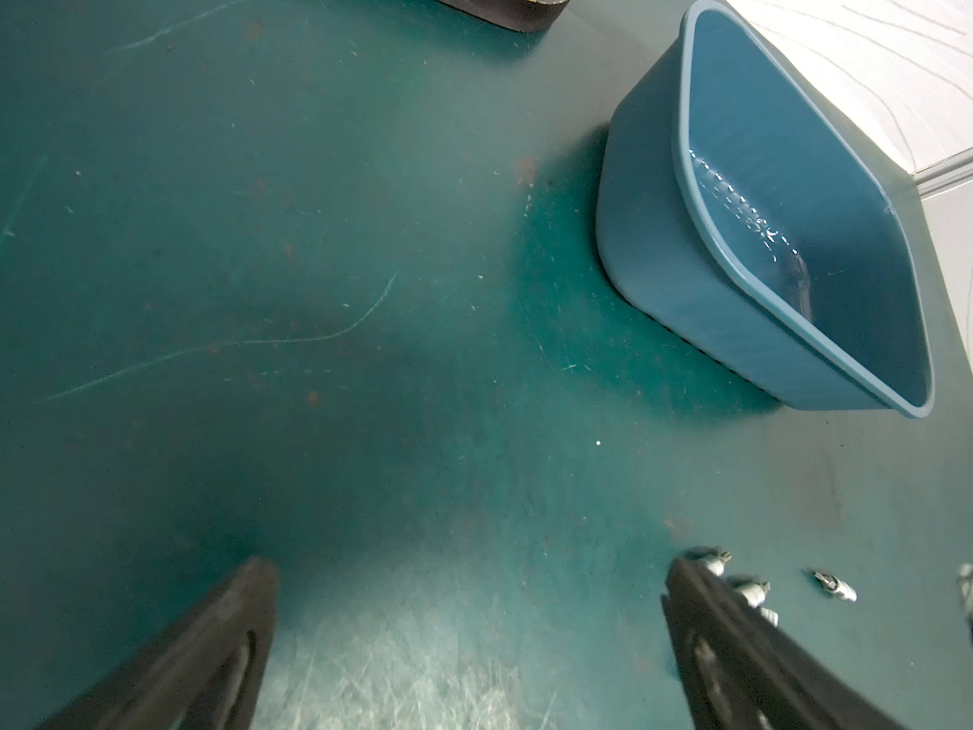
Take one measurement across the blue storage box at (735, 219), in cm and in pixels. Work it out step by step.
Actual span ~ 21.1 cm
Endpoints: (633, 90), (883, 407)
Apparent span = sqrt((883 - 633)**2 + (407 - 90)**2) = 404 px
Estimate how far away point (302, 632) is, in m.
0.120
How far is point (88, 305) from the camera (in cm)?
11.3
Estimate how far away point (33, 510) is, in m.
0.099
